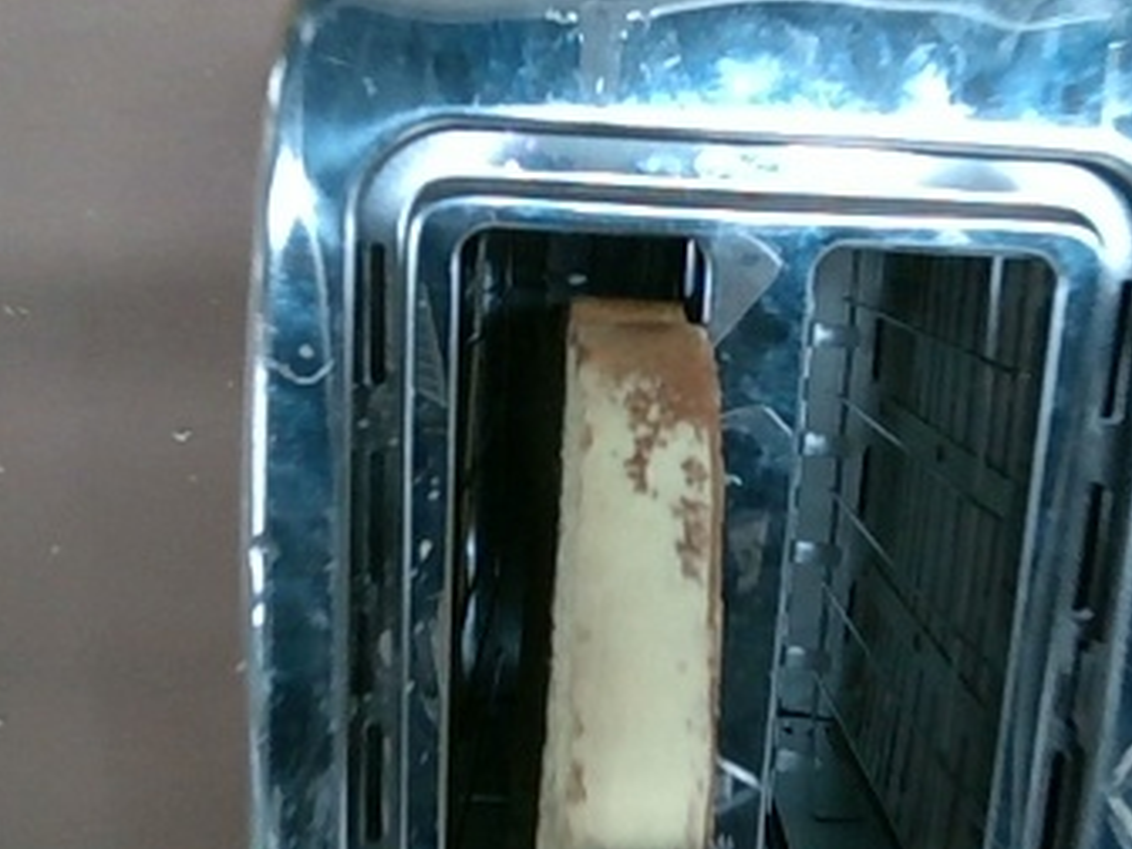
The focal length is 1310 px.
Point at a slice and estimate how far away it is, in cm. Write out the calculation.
Position in the image: (635, 604)
Edges: (551, 665), (715, 675)
Size in the image = sqrt((715 - 551)**2 + (675 - 665)**2) = 164 px
Real size ~ 2.1 cm
Distance = focal length * real size / size in the image = 1310 * 2.1 / 164 = 16.8 cm
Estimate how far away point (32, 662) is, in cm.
39.5
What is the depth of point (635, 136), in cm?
18.8
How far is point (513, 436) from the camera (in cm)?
24.1
